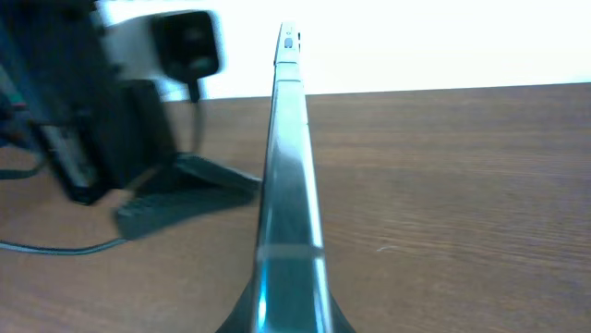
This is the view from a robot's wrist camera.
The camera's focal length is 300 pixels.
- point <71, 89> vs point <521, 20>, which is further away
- Point <521, 20>.
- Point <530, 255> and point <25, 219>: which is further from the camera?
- Point <25, 219>.
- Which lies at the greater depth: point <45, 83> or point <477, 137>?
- Point <477, 137>.
